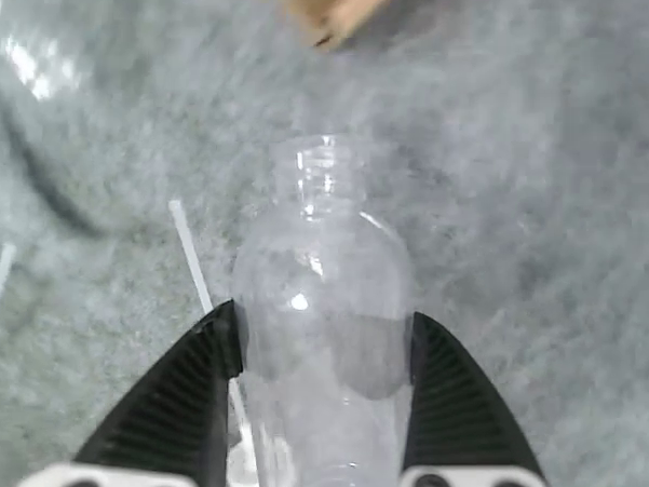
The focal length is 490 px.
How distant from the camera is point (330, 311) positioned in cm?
12.8

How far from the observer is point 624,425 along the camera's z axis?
8.04 inches

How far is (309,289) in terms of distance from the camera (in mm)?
128

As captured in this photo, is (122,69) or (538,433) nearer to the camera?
(122,69)

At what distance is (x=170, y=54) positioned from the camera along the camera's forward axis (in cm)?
14.5

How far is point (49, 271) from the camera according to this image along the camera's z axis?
16.4cm

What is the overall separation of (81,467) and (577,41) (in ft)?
0.558

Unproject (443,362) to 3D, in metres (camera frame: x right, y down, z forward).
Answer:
(0.028, 0.028, 0.113)

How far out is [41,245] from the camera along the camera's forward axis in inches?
6.33

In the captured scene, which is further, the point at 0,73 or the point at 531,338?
the point at 531,338

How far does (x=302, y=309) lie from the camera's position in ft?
0.420

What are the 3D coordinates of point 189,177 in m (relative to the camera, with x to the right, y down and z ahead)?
(-0.043, -0.021, 0.158)

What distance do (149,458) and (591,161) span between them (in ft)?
0.521

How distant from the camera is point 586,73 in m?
0.155

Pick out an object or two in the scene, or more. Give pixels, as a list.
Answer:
- clear bottle [323,238]

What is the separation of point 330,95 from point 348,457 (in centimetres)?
10.8

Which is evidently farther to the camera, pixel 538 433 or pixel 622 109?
pixel 538 433
